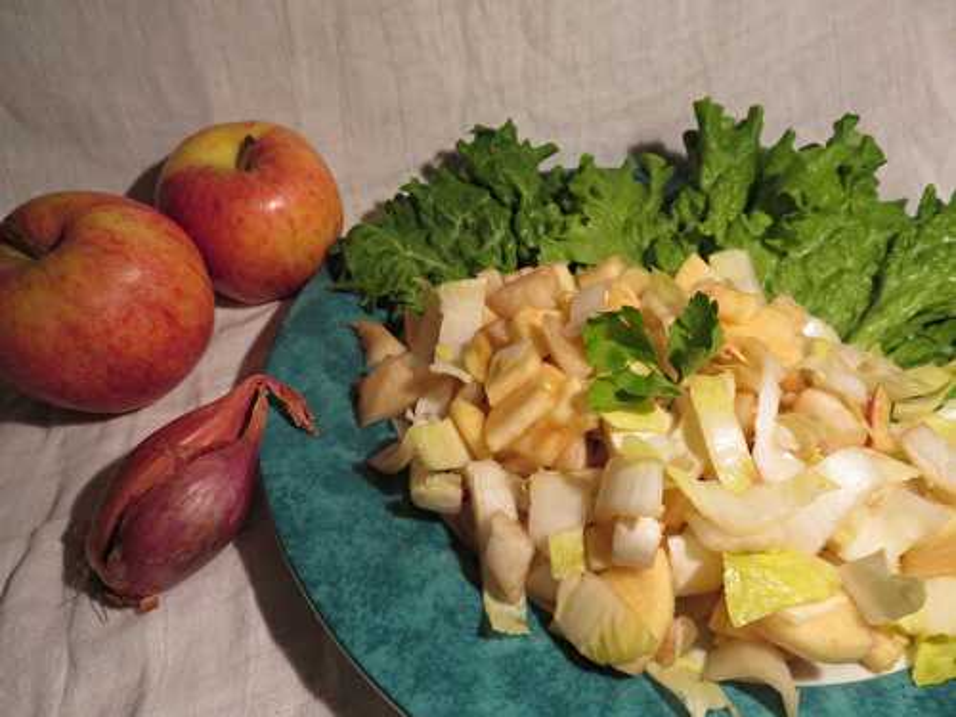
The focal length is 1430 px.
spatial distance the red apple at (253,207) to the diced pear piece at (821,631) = 27 centimetres
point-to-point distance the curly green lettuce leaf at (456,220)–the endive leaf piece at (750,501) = 17 centimetres
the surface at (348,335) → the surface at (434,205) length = 6 centimetres
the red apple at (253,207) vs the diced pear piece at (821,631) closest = the diced pear piece
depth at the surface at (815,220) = 52 centimetres
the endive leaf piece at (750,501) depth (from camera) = 43 centimetres
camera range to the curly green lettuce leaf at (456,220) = 54 centimetres
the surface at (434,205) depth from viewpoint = 54 centimetres
